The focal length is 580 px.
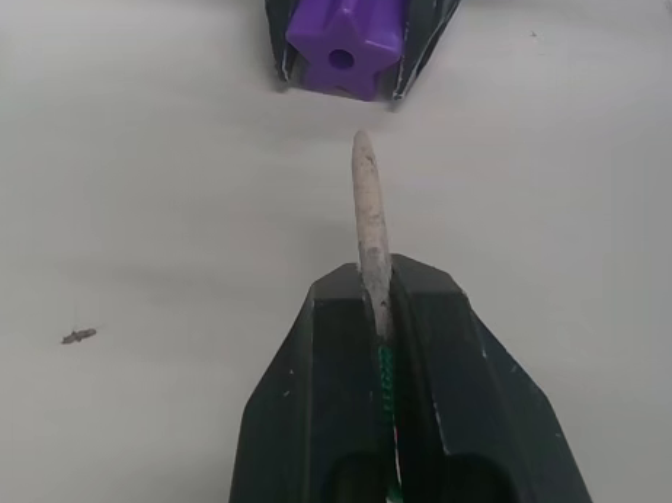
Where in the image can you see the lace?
[365,214]

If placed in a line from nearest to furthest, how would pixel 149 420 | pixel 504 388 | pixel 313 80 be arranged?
pixel 504 388 → pixel 149 420 → pixel 313 80

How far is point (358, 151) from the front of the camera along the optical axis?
11.1 cm

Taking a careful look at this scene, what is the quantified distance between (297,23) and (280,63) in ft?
0.040

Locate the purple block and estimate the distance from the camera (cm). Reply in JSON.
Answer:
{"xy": [348, 25], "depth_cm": 15.0}

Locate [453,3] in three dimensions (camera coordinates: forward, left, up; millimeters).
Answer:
(160, -33, 70)

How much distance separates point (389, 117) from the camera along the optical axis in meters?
0.170

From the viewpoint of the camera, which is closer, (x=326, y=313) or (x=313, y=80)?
(x=326, y=313)

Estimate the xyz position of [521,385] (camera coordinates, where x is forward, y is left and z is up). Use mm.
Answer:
(68, -22, -16)

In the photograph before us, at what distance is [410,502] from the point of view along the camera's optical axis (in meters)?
0.070

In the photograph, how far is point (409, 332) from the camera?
7.1 centimetres

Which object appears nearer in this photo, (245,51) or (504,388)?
(504,388)

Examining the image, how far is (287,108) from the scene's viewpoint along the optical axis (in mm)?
167

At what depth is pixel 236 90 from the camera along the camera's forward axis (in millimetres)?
171

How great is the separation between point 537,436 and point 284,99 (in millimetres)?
130

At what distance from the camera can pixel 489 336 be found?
7.3cm

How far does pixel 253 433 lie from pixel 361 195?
4.9cm

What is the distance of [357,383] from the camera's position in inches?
2.60
